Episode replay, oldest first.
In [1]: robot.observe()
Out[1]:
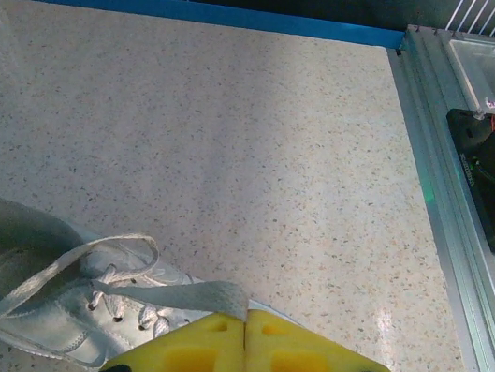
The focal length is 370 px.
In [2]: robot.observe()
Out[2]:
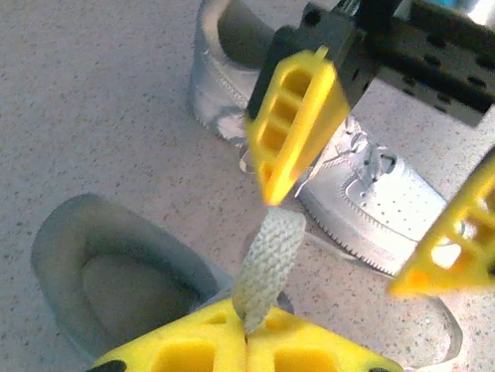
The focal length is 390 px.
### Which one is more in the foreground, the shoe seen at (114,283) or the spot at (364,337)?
The shoe seen at (114,283).

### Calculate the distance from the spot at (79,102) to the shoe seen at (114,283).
21.6 cm.

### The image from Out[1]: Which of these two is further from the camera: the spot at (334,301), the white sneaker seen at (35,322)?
The spot at (334,301).

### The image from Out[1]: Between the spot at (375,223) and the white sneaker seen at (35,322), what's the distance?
29.2 cm.

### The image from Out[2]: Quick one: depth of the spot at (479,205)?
11.9 cm.

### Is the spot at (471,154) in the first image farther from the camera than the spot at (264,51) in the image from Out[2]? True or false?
True.

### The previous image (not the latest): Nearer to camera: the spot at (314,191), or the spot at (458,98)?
The spot at (314,191).

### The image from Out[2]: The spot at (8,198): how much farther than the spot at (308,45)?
16.4 cm.

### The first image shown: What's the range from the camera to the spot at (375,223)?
35.3 cm.

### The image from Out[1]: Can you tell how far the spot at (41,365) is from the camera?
24.7 cm.

